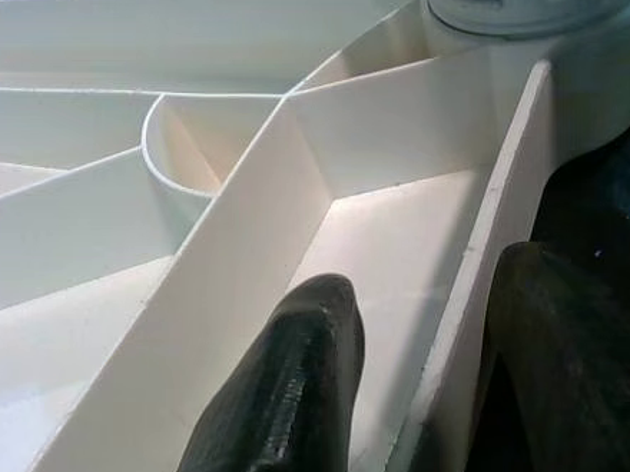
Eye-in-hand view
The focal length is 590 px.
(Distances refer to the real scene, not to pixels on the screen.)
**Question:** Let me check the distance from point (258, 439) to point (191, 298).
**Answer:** 6.3 centimetres

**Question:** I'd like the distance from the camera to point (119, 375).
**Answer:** 10.8 centimetres

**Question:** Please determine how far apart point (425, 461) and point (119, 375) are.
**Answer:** 5.8 centimetres

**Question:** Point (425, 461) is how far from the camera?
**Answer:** 7.6 centimetres

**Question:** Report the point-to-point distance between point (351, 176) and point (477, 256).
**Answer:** 8.6 centimetres

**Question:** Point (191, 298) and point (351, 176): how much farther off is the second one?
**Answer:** 4.8 centimetres

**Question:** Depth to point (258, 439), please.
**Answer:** 6.2 centimetres

